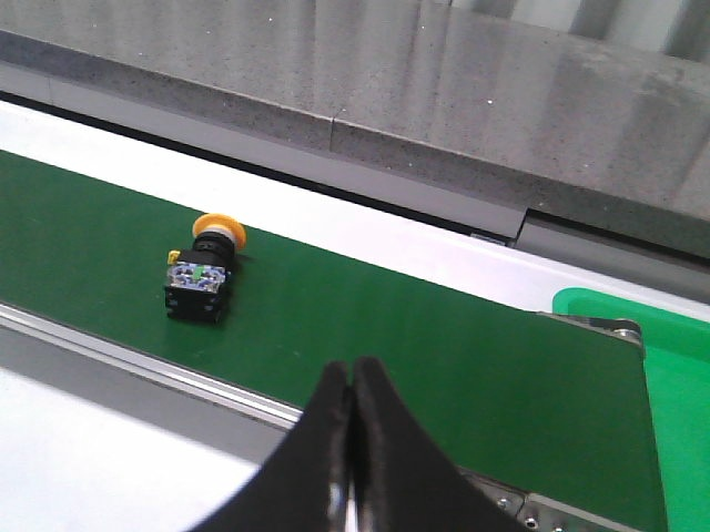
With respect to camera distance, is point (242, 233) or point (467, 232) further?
point (467, 232)

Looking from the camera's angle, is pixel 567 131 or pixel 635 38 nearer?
pixel 567 131

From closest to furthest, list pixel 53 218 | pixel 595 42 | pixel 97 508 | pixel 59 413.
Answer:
pixel 97 508 < pixel 59 413 < pixel 53 218 < pixel 595 42

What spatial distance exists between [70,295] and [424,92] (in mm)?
468

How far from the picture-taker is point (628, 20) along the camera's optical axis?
3.254ft

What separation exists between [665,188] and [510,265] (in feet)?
0.551

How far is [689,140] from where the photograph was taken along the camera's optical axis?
2.200ft

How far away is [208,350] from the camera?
0.343 metres

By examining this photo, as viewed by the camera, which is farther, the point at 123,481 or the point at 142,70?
the point at 142,70

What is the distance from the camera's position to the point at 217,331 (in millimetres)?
355

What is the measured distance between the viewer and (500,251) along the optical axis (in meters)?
0.592

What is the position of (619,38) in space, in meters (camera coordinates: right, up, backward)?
(0.491, 0.394, -1.009)

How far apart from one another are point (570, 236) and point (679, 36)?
636 millimetres

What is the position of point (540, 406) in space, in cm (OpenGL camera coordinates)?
(11.8, -9.6, -34.4)

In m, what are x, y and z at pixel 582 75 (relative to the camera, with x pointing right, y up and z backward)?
(0.343, 0.262, -0.815)

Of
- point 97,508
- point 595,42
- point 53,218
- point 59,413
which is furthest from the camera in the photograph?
point 595,42

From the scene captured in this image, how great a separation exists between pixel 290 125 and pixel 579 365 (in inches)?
14.69

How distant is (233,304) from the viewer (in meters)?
0.377

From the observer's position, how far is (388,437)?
0.262ft

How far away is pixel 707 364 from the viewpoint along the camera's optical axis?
492 millimetres

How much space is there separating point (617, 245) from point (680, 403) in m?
0.179

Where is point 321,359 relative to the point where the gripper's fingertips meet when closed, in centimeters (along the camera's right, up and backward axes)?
(-2.2, -3.6, -23.3)

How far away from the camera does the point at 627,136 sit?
25.61 inches

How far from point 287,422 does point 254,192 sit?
34.2 centimetres

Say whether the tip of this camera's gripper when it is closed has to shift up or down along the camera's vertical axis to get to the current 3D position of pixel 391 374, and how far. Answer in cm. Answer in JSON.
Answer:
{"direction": "down", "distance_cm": 4.5}

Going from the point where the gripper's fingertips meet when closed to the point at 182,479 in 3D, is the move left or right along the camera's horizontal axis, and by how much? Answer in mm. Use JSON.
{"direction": "left", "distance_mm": 109}

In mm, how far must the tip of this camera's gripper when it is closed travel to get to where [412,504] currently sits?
54
